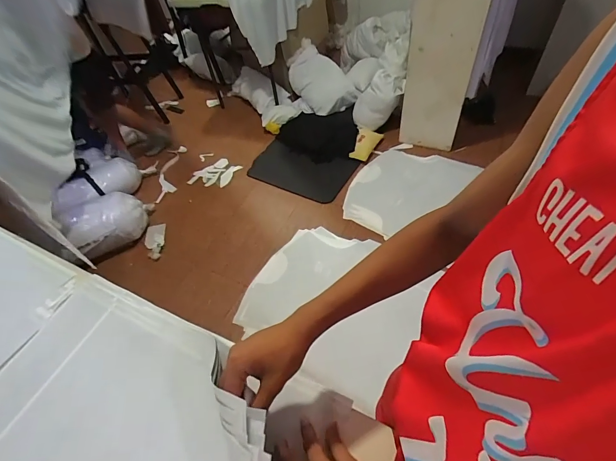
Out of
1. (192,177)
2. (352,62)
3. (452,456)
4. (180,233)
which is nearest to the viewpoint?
(452,456)

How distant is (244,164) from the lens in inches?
81.03

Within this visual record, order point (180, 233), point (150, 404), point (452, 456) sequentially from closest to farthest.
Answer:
point (452, 456) < point (150, 404) < point (180, 233)

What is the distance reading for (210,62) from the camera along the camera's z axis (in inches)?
98.63

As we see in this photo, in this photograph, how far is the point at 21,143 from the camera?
1187 mm

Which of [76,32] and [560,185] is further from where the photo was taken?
[76,32]

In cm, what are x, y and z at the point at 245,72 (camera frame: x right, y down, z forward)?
(-42.5, -108.2, 228.1)

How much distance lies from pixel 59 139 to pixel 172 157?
0.826 m

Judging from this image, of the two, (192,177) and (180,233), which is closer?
(180,233)

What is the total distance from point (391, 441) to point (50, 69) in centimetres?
171.2

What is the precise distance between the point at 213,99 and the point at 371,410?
237.3cm

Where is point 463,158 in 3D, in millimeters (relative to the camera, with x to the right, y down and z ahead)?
(882, -408, 1903)

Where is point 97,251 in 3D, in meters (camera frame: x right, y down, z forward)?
(-1.045, 0.104, 1.661)

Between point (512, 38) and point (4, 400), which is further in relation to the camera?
point (512, 38)

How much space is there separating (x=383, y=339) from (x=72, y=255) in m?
1.153

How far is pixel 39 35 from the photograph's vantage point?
1.226 m

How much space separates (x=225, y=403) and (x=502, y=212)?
0.321m

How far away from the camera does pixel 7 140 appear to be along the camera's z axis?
113.0cm

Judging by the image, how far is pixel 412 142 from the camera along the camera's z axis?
1.916 meters

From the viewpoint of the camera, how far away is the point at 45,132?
4.334ft

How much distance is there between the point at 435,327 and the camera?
0.348m

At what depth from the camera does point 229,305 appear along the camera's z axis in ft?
5.217

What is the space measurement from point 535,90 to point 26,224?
256.7cm
